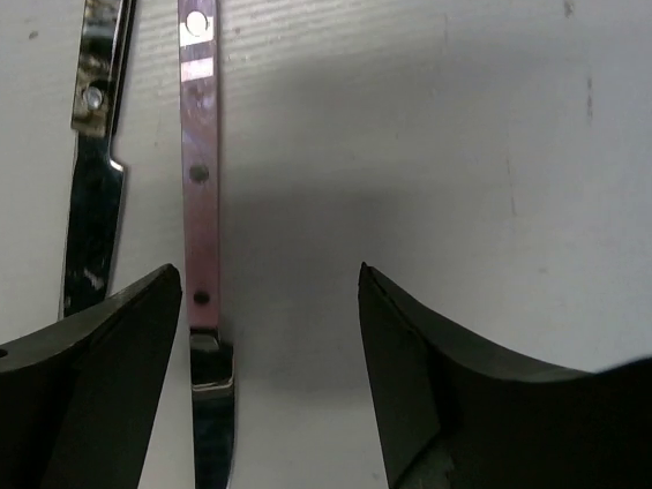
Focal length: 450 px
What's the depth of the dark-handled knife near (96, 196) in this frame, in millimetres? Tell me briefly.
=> 158 millimeters.
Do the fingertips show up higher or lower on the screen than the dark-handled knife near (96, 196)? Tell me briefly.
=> The fingertips are lower in the frame.
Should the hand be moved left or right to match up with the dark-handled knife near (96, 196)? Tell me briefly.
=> Left, that's it.
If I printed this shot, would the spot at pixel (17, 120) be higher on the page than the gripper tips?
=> Yes.
